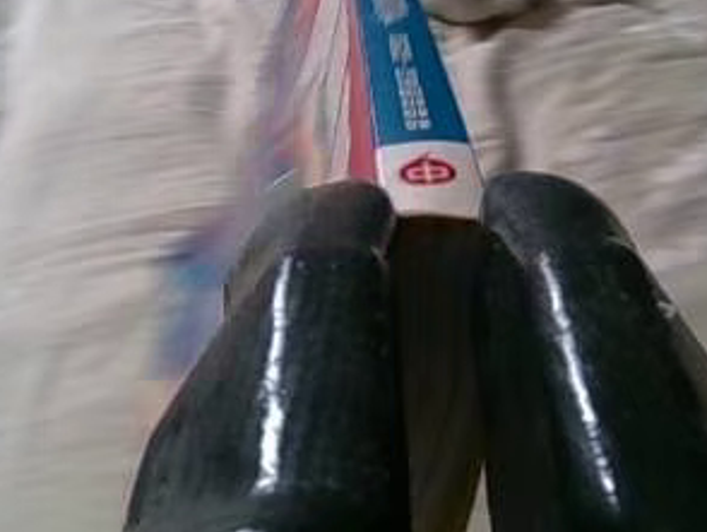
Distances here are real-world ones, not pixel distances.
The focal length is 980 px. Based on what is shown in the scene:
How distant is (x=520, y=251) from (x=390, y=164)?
3.0 centimetres

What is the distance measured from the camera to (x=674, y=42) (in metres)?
0.552

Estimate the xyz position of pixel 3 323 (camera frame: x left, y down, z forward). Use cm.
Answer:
(16.3, 2.7, 45.5)

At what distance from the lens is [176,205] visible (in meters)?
0.504

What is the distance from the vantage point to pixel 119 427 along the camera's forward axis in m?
0.396

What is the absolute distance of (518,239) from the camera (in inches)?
3.20

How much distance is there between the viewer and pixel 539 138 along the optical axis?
50.4cm

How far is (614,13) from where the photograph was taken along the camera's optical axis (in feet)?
1.927

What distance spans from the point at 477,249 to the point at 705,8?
1.784 feet

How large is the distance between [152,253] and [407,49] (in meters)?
0.354

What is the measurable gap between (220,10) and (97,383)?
33.5cm

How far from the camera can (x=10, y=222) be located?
0.514 m

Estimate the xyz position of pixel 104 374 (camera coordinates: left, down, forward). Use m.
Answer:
(0.107, 0.046, 0.419)

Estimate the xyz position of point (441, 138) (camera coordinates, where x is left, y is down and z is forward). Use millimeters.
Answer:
(-10, -15, 113)

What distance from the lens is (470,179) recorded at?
0.339 ft

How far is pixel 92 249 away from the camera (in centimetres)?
48.9
